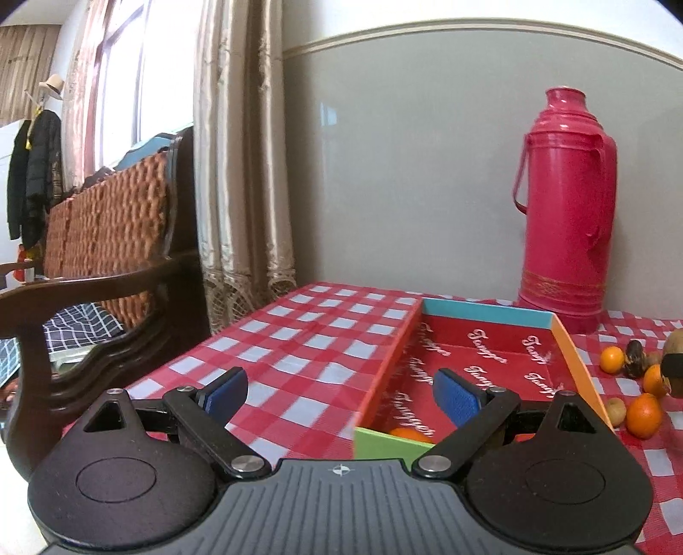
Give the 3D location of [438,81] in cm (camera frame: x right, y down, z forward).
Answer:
(18.2, -40.3, 48.5)

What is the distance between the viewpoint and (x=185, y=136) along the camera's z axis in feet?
2.09

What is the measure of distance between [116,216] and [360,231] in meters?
0.76

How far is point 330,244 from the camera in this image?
0.69 meters

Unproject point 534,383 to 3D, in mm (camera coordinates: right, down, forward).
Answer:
(201, 92, 281)

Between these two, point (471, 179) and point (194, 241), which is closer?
point (471, 179)

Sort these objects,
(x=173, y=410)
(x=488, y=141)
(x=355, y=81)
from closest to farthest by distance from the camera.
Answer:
(x=173, y=410), (x=488, y=141), (x=355, y=81)

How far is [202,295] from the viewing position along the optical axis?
0.72m

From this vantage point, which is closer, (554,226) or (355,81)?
(554,226)

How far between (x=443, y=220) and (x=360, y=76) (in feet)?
1.13

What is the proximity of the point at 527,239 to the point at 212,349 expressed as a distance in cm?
47.0

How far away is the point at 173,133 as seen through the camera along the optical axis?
0.71 meters

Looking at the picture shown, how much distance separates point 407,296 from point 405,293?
1.5 centimetres

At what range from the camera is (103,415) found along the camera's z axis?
7.0 cm

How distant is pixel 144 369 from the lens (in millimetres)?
603

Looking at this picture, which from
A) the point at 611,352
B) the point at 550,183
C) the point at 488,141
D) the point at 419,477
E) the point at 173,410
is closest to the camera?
the point at 419,477

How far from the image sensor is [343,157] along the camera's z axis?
24.20 inches

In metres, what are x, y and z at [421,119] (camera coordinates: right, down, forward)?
(0.150, -0.331, 0.524)

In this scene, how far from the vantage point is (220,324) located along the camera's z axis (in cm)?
65.7

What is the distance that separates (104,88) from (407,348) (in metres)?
2.05

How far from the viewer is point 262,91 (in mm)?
549

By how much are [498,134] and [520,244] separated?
8.03 inches
